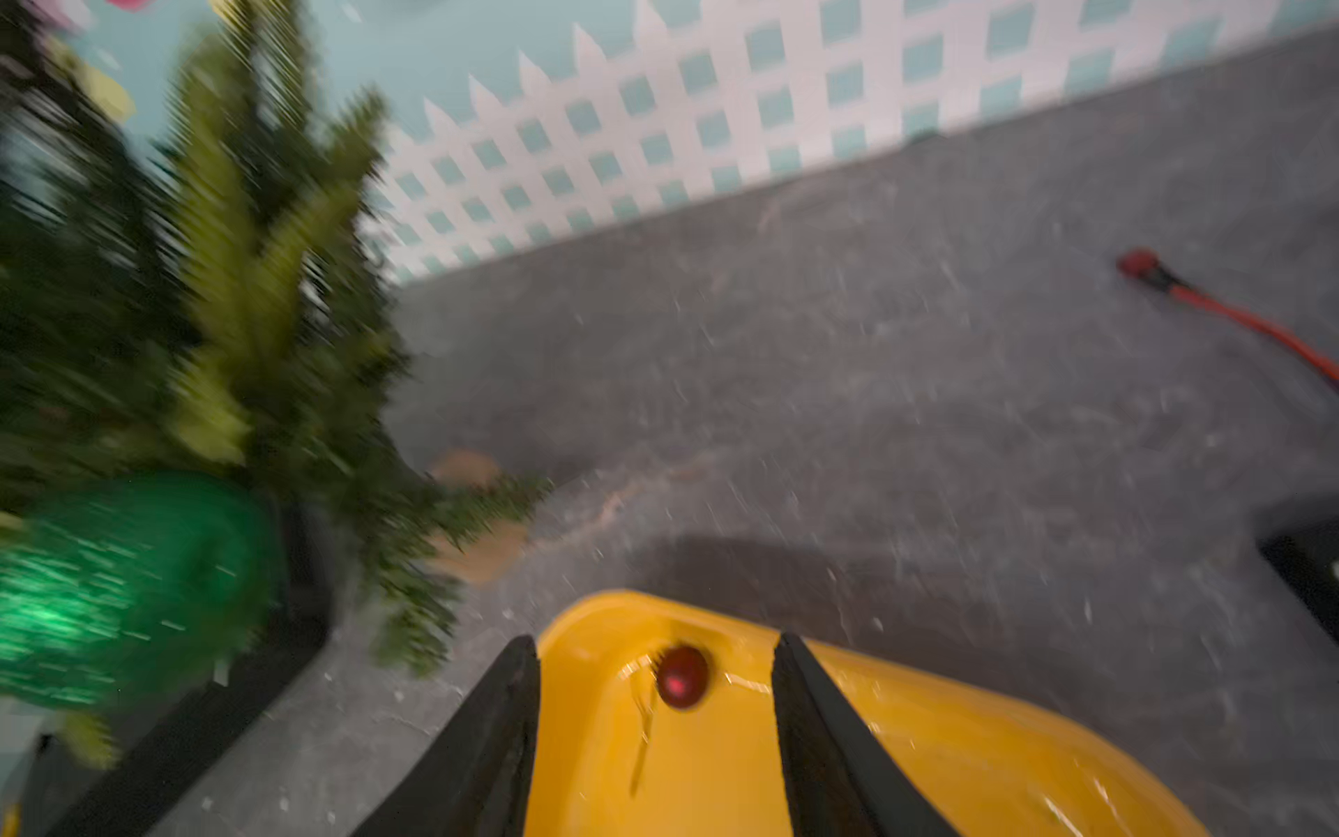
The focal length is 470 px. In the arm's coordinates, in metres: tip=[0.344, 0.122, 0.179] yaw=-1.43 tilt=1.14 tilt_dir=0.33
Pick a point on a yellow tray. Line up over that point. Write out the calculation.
Yellow tray: at (1006, 765)
Going straight down, the gripper lands at: (807, 738)
Gap right in the picture ≈ 0.077 m
Gap up in the picture ≈ -0.010 m
Picture right, in the arm's axes = (cos(yaw), sin(yaw)) = (cos(-1.43), sin(-1.43)) = (0.140, -0.990)
Picture up, in the arm's axes = (-sin(yaw), cos(yaw)) = (0.990, 0.140)
Move = gap right * picture right + gap up * picture up = 0.077 * (0.140, -0.990) + (-0.010) * (0.990, 0.140) = (0.001, -0.078) m
New position = tip + move = (0.344, 0.122) + (0.001, -0.078) = (0.345, 0.044) m
Distance to move = sqrt(0.001^2 + (-0.078)^2) = 0.078 m
Lined up before moving (within 0.02 m)? 0.078 >= 0.02, so no
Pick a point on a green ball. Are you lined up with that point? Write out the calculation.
Green ball: at (141, 565)
Going straight down, the gripper lands at: (807, 738)
Gap right in the picture ≈ -0.126 m
Gap up in the picture ≈ 0.023 m
Picture right, in the arm's axes = (cos(yaw), sin(yaw)) = (cos(-1.43), sin(-1.43)) = (0.140, -0.990)
Picture up, in the arm's axes = (-sin(yaw), cos(yaw)) = (0.990, 0.140)
Move = gap right * picture right + gap up * picture up = -0.126 * (0.140, -0.990) + 0.023 * (0.990, 0.140) = (0.005, 0.128) m
New position = tip + move = (0.344, 0.122) + (0.005, 0.128) = (0.349, 0.250) m
Distance to move = sqrt(0.005^2 + 0.128^2) = 0.128 m
Lined up (within 0.02 m)? 0.128 >= 0.02, so no
